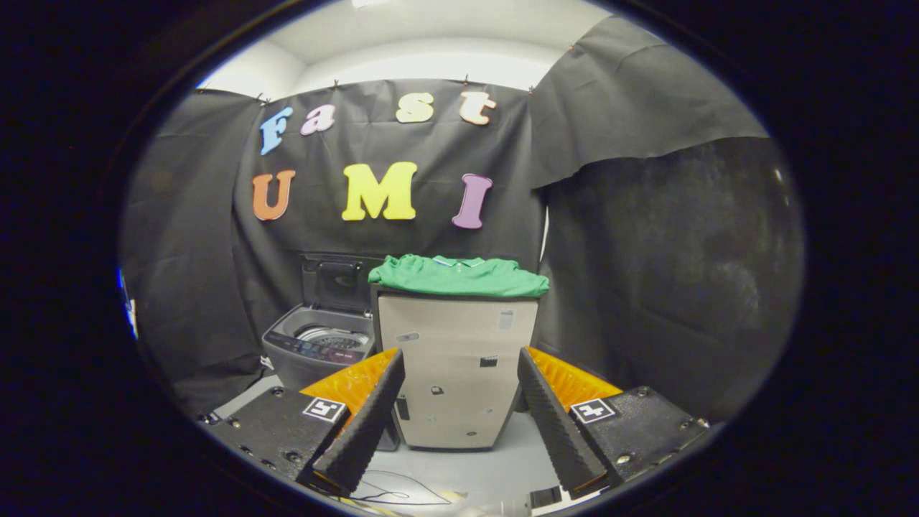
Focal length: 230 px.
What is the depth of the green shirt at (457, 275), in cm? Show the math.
Real size ~ 41.5 cm
Opposite edges: (370, 271), (548, 280)
Size in the image = sqrt((548 - 370)**2 + (280 - 271)**2) = 178 px
Distance = focal length * real size / size in the image = 230 * 41.5 / 178 = 53.6 cm
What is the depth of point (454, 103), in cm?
95.7
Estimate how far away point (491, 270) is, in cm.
62.5
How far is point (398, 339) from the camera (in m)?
0.50
